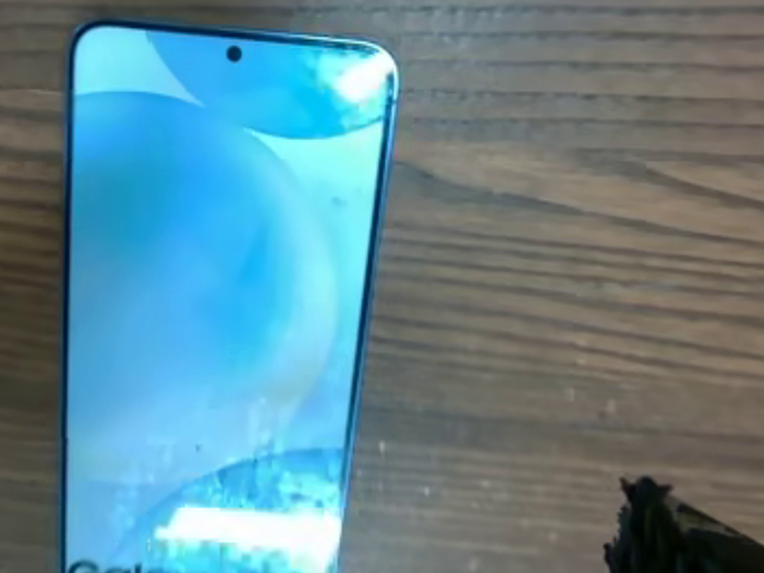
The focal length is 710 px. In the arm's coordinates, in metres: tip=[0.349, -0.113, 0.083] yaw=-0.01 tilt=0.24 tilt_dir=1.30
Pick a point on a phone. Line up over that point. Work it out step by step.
Phone: pixel (225, 295)
Spot straight below the gripper: (266, 333)
Error right in the image ≈ -0.010 m
Error up in the image ≈ 0.010 m
Image right, in the arm's axes = (cos(yaw), sin(yaw)) = (cos(-0.01), sin(-0.01)) = (1.000, -0.010)
Image up, in the arm's axes = (-sin(yaw), cos(yaw)) = (0.010, 1.000)
Move = error right * image right + error up * image up = -0.010 * (1.000, -0.010) + 0.010 * (0.010, 1.000) = (-0.010, 0.010) m
Target = tip + move = (0.349, -0.113) + (-0.010, 0.010) = (0.339, -0.103) m
Length of the move = sqrt((-0.010)^2 + 0.010^2) = 0.014 m
Lined up before moving (within 0.02 m)? 0.014 < 0.02, so yes
